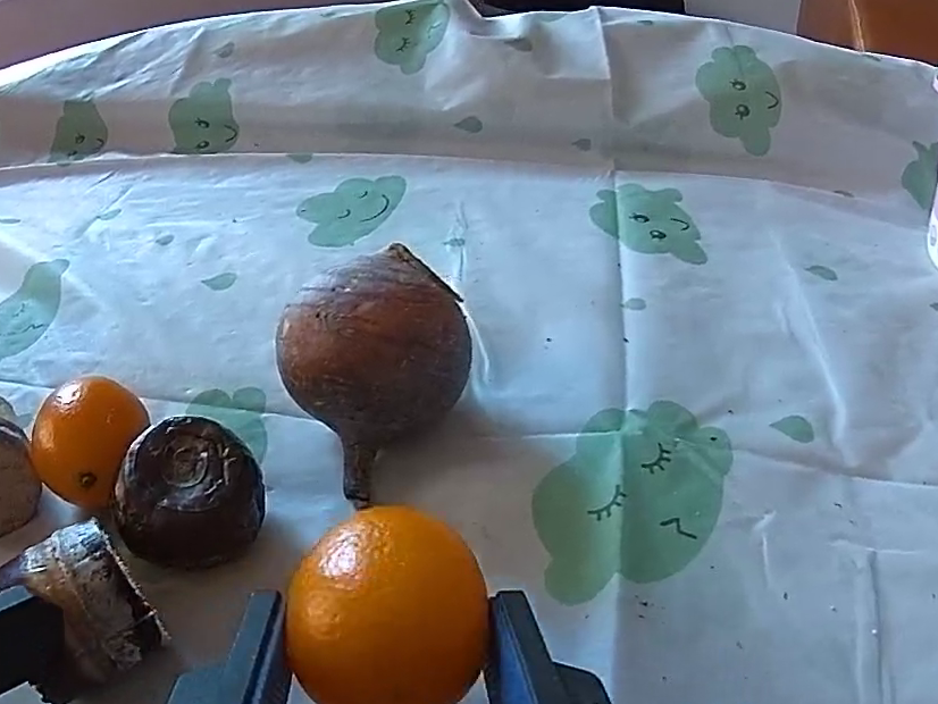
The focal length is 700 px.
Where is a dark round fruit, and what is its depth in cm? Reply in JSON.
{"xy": [187, 491], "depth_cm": 15.6}
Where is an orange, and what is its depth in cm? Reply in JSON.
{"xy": [388, 598], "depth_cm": 10.4}
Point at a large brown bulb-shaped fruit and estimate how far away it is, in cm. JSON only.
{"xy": [376, 348], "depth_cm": 16.0}
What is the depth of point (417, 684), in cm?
10.1
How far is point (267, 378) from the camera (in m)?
0.211
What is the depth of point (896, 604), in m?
0.131
